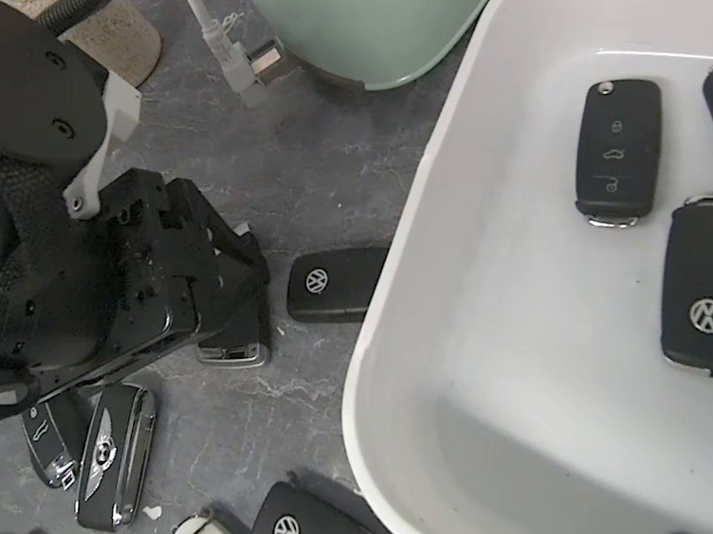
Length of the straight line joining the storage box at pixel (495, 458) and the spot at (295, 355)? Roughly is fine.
11 centimeters

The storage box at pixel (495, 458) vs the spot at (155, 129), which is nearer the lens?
The storage box at pixel (495, 458)

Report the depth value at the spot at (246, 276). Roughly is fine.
32 centimeters

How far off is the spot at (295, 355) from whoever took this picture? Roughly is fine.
34 centimeters

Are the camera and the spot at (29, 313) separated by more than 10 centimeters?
Yes

